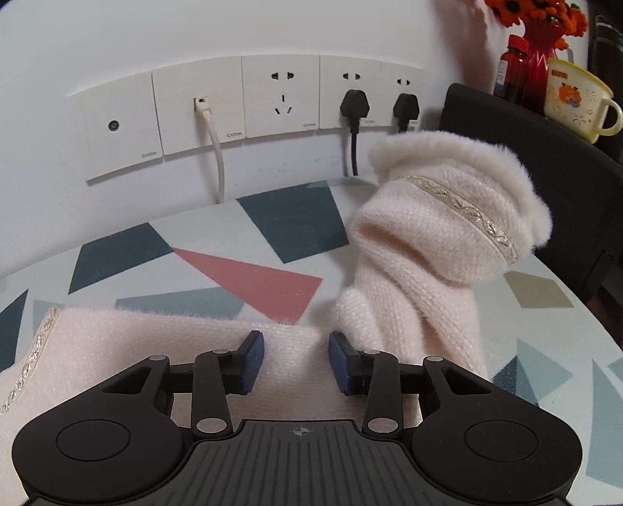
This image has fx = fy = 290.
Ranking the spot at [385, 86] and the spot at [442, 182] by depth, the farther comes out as the spot at [385, 86].
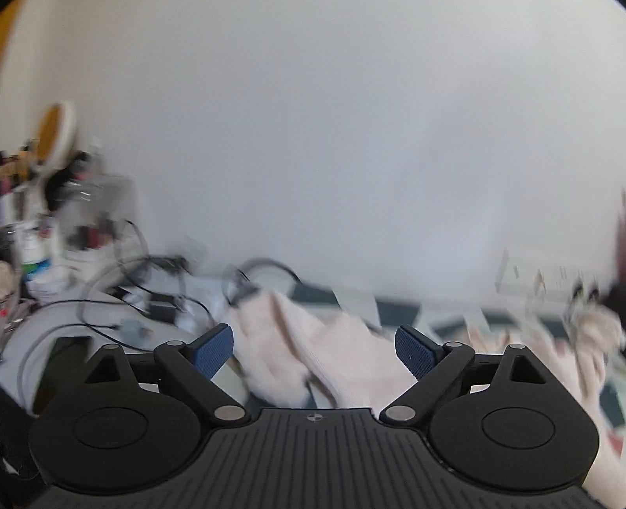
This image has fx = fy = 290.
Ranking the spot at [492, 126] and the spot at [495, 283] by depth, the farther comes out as the spot at [495, 283].
